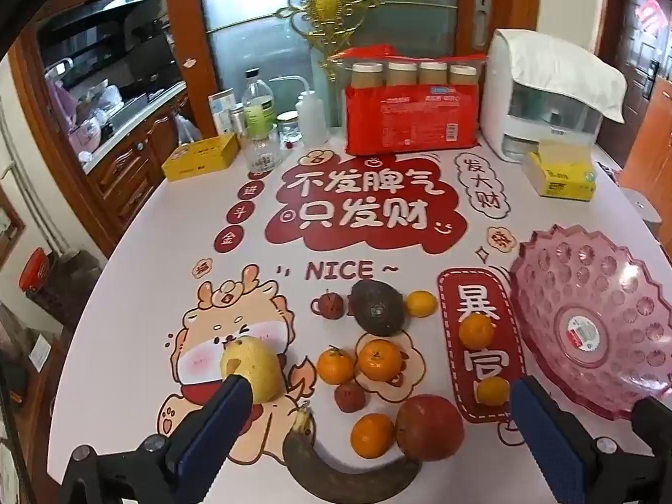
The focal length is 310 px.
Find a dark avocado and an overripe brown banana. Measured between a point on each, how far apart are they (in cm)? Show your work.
Dark avocado: at (377, 305), depth: about 32.9 cm
Overripe brown banana: at (328, 483), depth: about 23.7 cm
Offset across the image: about 16.6 cm
Depth offset = 32.9 - 23.7 = 9.2 cm
Straight-line distance = sqrt(offset across the image^2 + depth offset^2) = sqrt(16.6^2 + 9.2^2) = 19.0 cm
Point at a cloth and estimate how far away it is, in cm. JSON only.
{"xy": [547, 63], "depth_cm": 38.3}
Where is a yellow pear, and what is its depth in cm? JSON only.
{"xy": [247, 357], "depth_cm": 27.8}
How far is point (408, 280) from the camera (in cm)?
40.3
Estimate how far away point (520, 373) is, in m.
0.322
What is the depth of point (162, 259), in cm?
44.1
